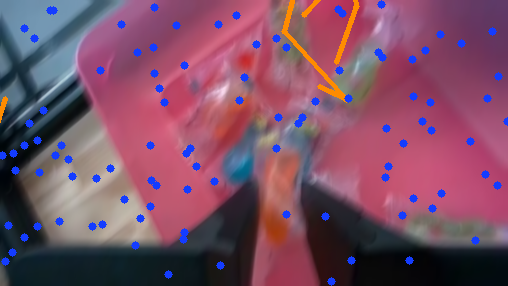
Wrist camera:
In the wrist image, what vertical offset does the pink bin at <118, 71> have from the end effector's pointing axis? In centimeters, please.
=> Offset is 4.4 centimetres up.
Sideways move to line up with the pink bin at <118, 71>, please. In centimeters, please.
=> From here, 9.8 centimetres left.
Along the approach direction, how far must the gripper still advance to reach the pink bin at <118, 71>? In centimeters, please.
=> That'd be 7.2 centimetres.
